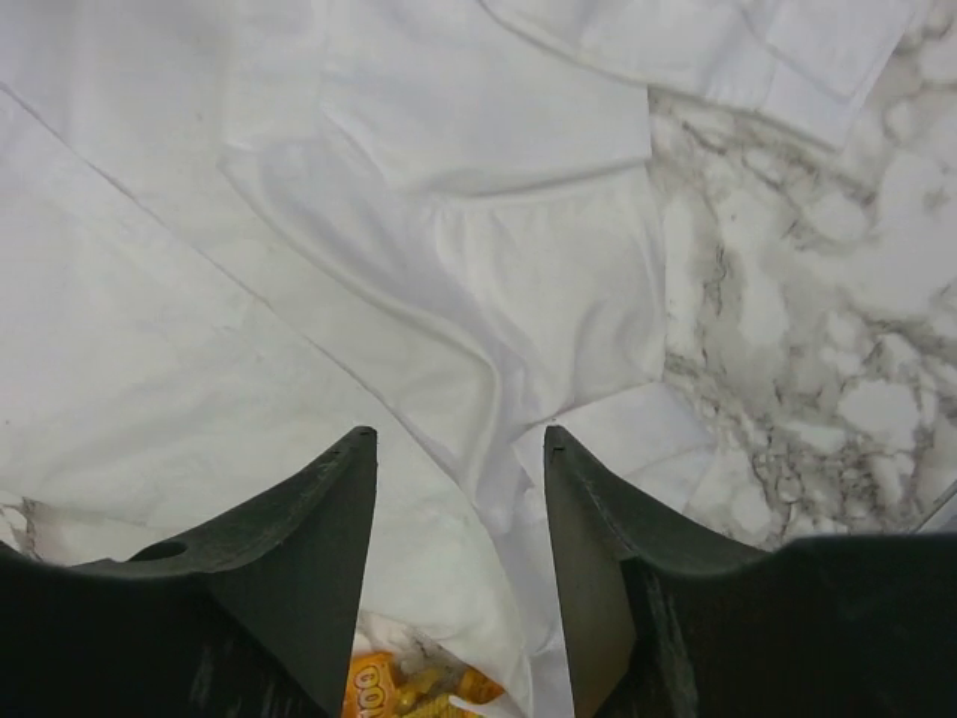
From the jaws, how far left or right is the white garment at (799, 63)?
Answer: right by 19.3 cm
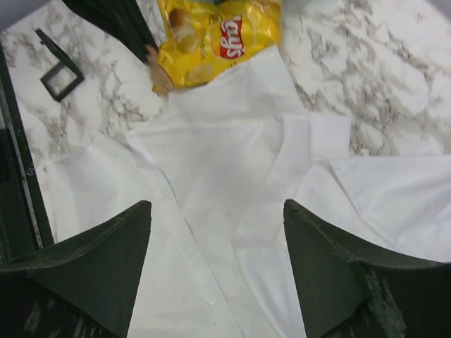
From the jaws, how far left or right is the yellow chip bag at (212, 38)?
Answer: left by 1.6 cm
